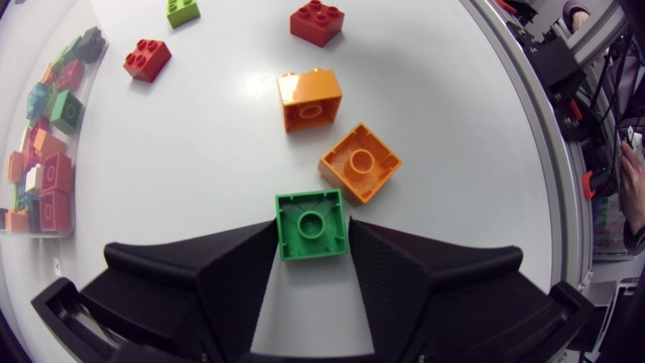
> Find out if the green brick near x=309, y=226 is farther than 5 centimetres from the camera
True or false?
True
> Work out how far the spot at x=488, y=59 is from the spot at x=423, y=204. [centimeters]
My estimate is 20.2 centimetres.
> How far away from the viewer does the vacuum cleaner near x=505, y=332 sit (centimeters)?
I can't spot any vacuum cleaner.
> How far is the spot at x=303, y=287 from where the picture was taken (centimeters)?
Depth: 11.4 centimetres.
